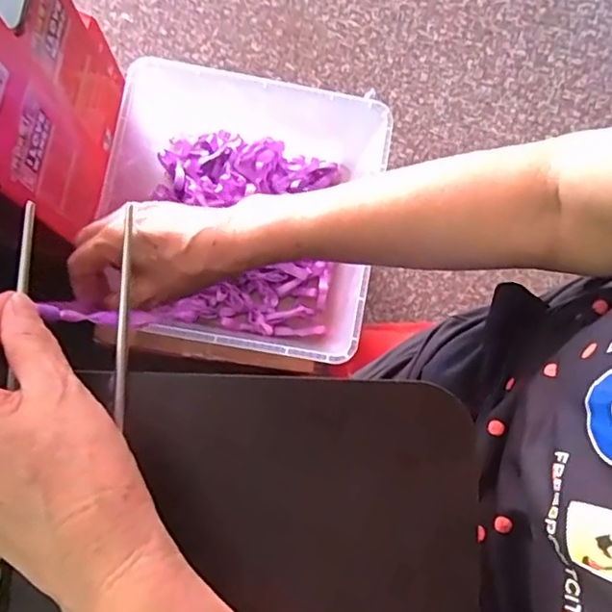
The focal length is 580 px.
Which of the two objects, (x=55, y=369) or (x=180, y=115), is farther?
(x=180, y=115)

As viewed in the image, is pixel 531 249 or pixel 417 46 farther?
pixel 417 46

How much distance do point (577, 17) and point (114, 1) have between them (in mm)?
919

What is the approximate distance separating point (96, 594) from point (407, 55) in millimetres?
1140

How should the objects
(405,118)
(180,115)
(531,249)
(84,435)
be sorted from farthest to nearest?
(405,118), (180,115), (531,249), (84,435)

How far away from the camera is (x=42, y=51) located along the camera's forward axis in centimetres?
52.8

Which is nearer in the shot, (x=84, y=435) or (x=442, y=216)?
(x=84, y=435)

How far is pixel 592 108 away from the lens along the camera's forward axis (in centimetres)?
115.1

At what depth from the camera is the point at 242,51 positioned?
1.128m

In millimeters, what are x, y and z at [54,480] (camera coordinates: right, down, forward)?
(-90, 63, 209)

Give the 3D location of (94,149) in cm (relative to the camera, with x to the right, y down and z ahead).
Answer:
(-25.4, -18.8, 70.4)

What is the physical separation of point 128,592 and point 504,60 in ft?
3.944

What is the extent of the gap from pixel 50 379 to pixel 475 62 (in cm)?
113.3

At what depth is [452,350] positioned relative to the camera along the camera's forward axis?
0.436 metres

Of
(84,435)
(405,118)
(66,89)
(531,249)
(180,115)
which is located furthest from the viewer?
(405,118)

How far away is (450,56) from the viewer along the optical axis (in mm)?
1144

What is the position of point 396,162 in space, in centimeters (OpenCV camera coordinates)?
(17.1, -27.1, 110.1)

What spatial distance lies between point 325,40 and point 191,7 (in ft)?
0.892

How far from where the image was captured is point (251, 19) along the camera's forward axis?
114.2 centimetres

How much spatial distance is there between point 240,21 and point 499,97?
0.528 metres

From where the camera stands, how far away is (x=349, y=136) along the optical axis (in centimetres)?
74.2

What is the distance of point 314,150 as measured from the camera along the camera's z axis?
780 mm

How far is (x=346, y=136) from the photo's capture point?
2.435 ft
